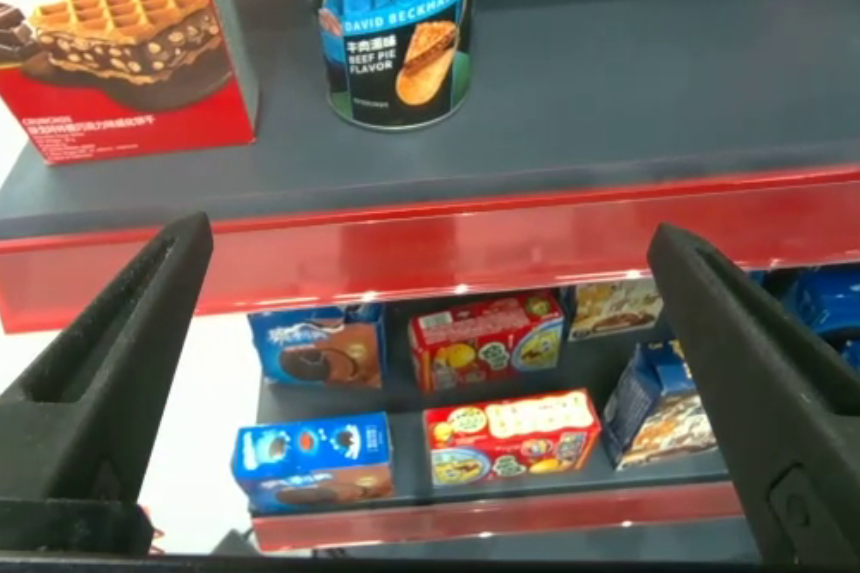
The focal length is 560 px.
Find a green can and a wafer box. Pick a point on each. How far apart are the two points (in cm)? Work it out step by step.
Green can: at (389, 40), depth ~ 21.1 cm
Wafer box: at (112, 40), depth ~ 20.0 cm
Offset across the image ~ 9.9 cm
Depth offset = 21.1 - 20.0 = 1.1 cm
Distance = sqrt(offset across the image**2 + depth offset**2) = sqrt(9.9**2 + 1.1**2) = 10.0 cm
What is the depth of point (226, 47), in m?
0.207
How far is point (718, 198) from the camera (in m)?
0.215
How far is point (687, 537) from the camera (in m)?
0.556
